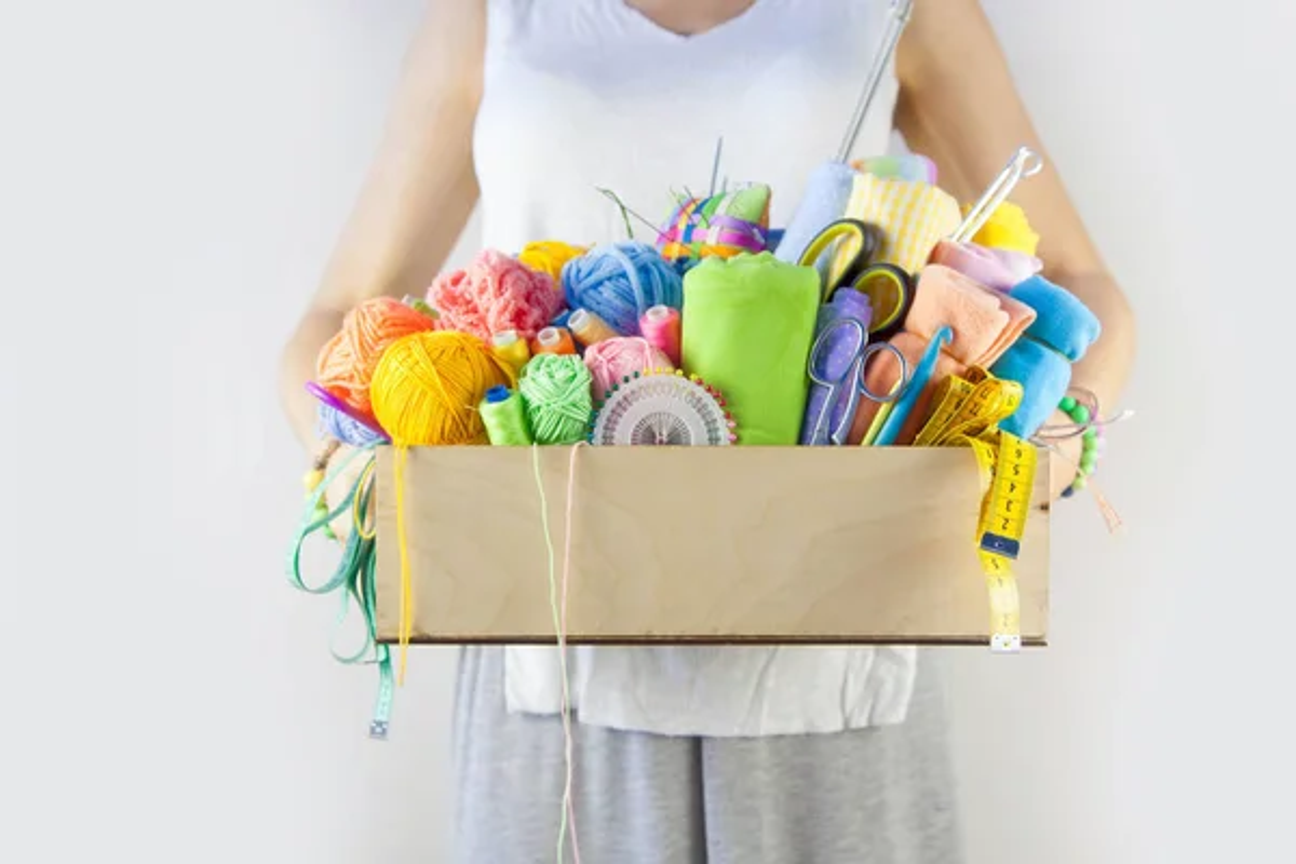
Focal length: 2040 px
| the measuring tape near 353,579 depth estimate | 1.218m |
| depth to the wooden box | 1.150m |
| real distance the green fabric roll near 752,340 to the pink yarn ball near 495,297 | 0.158m |
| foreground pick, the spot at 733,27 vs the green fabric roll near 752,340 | the green fabric roll near 752,340 |
